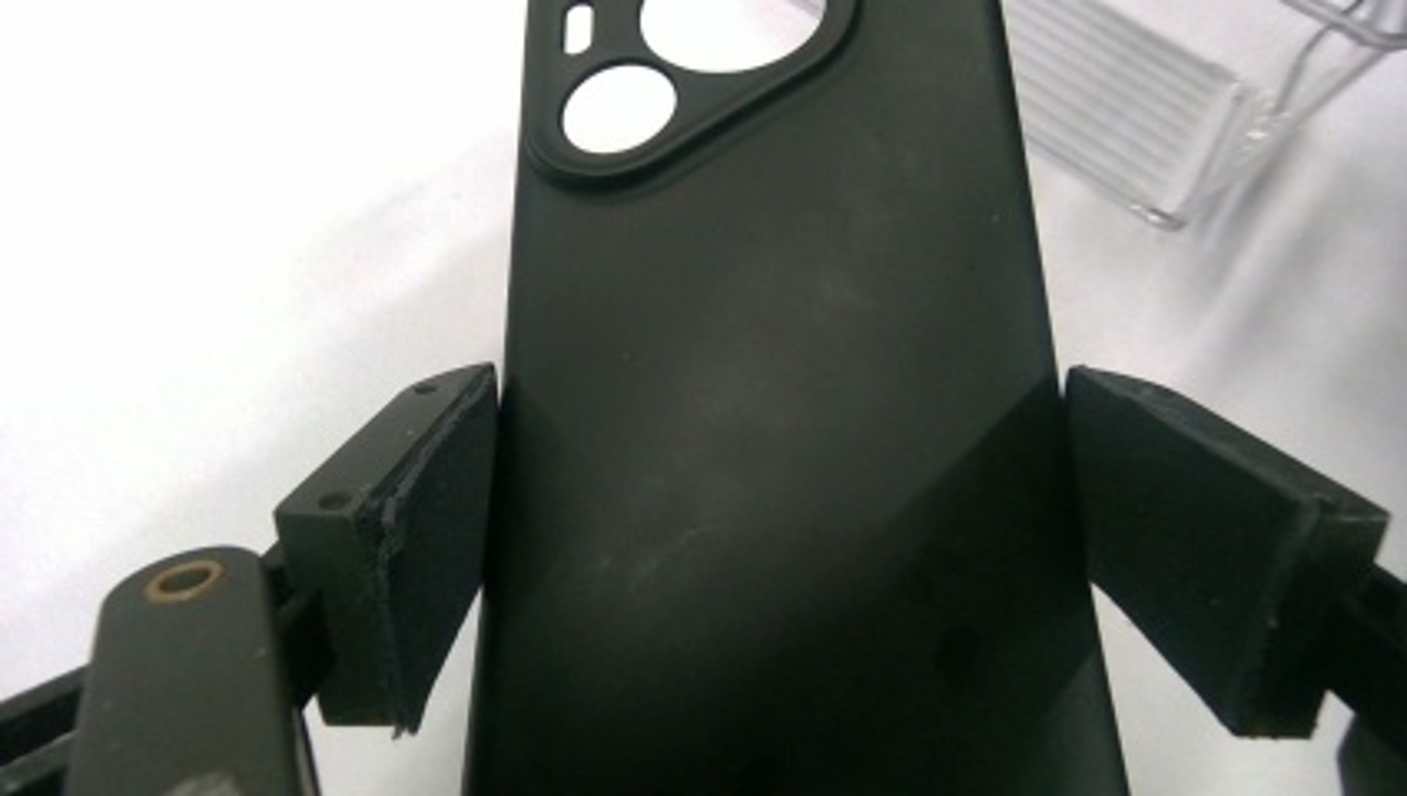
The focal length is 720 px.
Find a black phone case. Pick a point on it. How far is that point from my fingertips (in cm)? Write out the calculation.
Where the fingertips would meet: pixel (768, 411), depth: about 11.2 cm
Black phone case: pixel (788, 615), depth: about 7.7 cm
Ahead = object depth - fingertip depth = 7.7 - 11.2 = -3.5 cm
Right of the fingertips: about -0.1 cm
Down from the fingertips: about 2.1 cm
Distance = sqrt(ahead^2 + right^2 + down^2) = sqrt((-3.5)^2 + (-0.1)^2 + 2.1^2) = 4.1 cm
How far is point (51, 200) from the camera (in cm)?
18.4
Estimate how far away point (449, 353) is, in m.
0.182
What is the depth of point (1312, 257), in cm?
24.0
